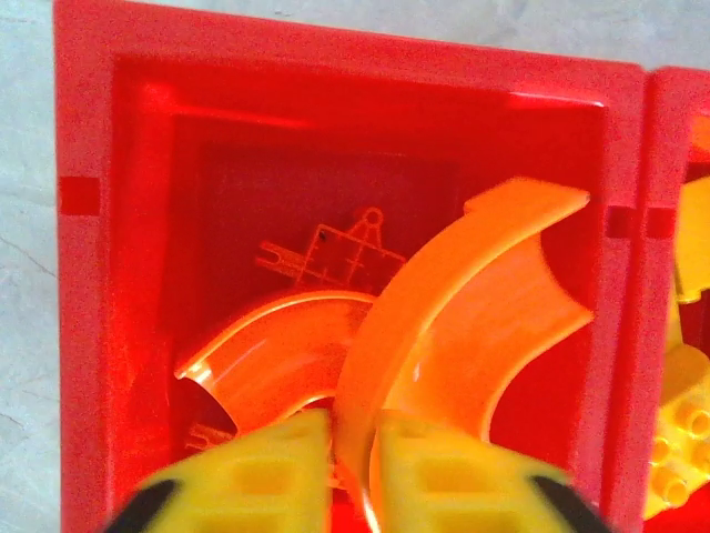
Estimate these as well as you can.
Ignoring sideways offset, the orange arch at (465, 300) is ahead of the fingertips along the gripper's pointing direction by 17 millimetres.
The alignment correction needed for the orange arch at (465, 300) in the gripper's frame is 26 millimetres right and 23 millimetres up.
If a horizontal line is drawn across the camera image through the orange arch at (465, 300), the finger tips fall below it.
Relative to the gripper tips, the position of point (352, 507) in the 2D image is lower.
